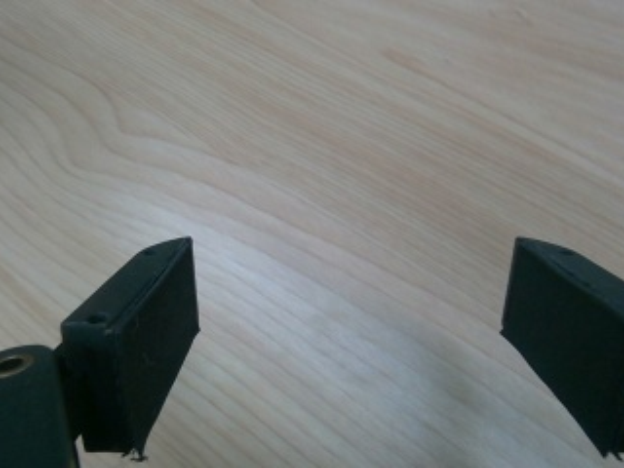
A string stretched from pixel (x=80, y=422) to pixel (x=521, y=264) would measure 9 cm.
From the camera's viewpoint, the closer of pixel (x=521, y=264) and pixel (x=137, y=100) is pixel (x=521, y=264).
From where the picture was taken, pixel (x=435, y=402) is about 13 cm away.
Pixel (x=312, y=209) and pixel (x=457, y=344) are 7 cm apart.
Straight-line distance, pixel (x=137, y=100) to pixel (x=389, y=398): 17 cm.
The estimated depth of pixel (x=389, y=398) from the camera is 13 cm.
